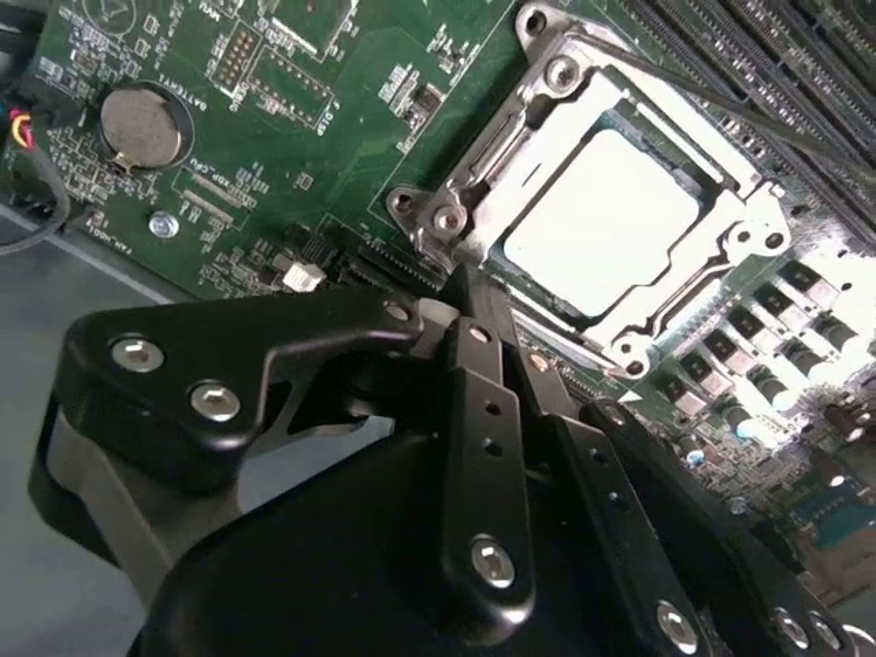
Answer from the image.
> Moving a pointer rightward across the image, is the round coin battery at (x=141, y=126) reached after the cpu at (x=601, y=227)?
no
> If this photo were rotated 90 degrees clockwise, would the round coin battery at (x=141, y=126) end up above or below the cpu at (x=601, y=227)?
above
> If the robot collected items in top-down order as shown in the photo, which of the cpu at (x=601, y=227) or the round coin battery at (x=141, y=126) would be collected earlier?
the round coin battery
